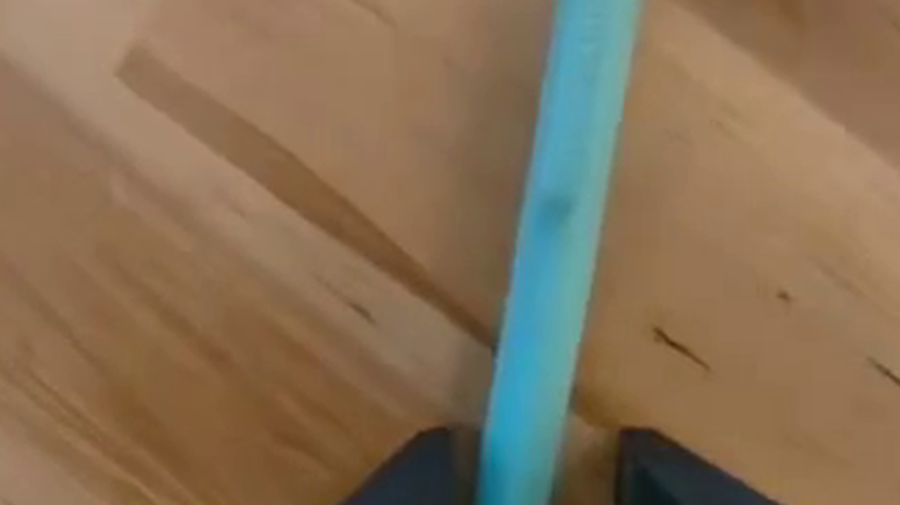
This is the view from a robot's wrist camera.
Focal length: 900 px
The depth of the thin teal stick at <550, 227> is 96 mm.
